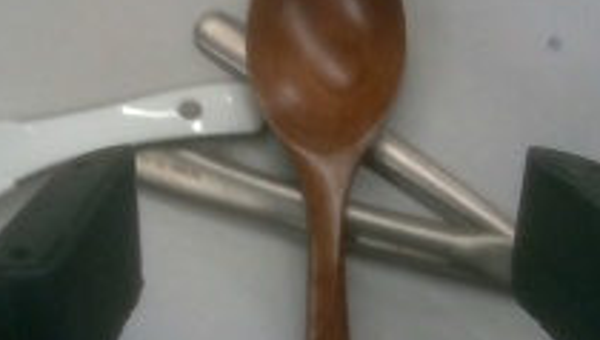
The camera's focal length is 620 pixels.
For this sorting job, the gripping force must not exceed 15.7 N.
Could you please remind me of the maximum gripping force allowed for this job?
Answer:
The maximum gripping force allowed is 15.7 N.
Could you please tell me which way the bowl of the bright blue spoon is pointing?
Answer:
The spoon is actually brown rather than blue, and its bowl points toward the top of the picture.
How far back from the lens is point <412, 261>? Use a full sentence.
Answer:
Point <412, 261> lies at roughly 15.6 centimetres from the camera.
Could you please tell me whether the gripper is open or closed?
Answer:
It is open.
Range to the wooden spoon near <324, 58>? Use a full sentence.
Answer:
The wooden spoon near <324, 58> has a depth from the camera of 15.2 centimetres.
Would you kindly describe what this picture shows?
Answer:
A brown wooden spoon lies across some silvery metal bars beside a glossy white piece with a hole in it, on a pale surface between two dark gripper jaws.
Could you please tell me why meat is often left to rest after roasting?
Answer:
Resting helps the meat hold on to more of its juices when it is cut.
